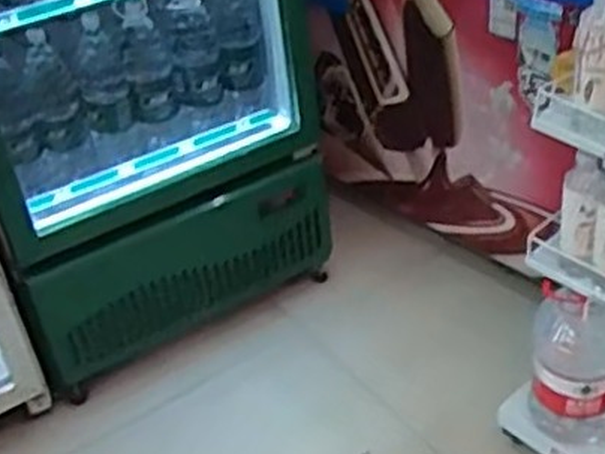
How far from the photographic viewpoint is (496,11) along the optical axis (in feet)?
5.53

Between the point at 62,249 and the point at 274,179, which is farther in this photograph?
the point at 274,179

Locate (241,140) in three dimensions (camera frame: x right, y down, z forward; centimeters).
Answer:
(-12.9, -18.6, 191.0)

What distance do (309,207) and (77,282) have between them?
52.9 cm

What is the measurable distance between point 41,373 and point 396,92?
0.98 m

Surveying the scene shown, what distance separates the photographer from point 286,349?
1.91 metres

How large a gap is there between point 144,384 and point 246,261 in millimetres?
338

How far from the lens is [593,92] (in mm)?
1204

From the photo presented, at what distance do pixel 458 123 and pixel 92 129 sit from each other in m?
0.77

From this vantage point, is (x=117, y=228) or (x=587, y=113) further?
(x=117, y=228)

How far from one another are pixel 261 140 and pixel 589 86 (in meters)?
0.86

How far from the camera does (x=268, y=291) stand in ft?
6.66

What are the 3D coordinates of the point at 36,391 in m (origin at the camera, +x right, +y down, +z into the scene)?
(-0.531, 0.330, 1.805)

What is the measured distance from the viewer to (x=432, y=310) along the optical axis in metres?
2.00

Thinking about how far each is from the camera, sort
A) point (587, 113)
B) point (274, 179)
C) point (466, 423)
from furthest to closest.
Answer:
point (274, 179) > point (466, 423) > point (587, 113)

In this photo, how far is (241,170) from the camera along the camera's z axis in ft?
6.23

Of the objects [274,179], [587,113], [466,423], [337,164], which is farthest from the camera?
[337,164]

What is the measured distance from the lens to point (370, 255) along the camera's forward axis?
7.233ft

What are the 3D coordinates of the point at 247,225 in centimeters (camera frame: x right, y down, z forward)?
(-11.7, -0.3, 193.1)

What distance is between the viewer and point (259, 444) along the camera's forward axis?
1798 mm

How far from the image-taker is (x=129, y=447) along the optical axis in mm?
1810

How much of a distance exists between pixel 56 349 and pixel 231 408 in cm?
37.1

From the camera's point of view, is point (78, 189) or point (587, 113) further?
point (78, 189)
